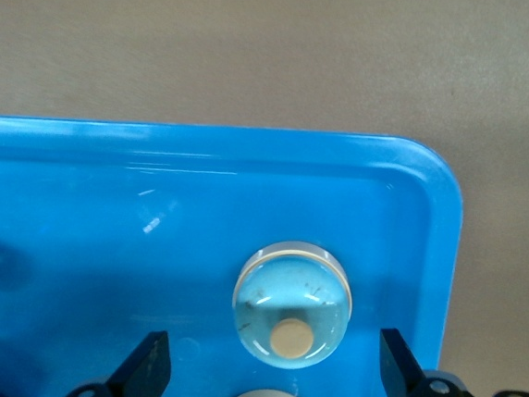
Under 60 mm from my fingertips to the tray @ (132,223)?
No

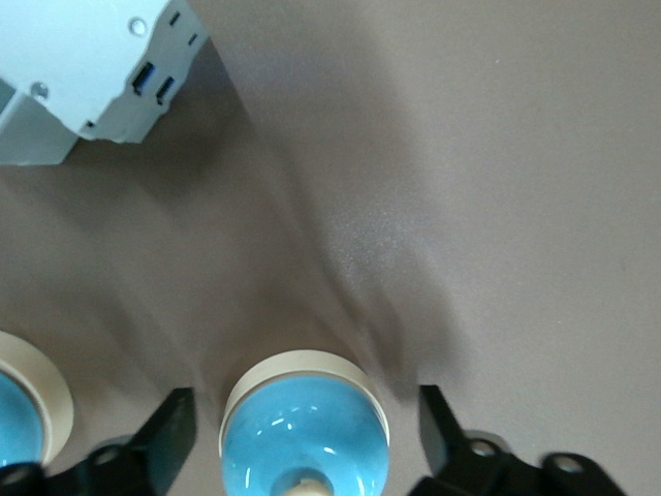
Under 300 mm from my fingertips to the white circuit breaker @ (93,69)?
Yes

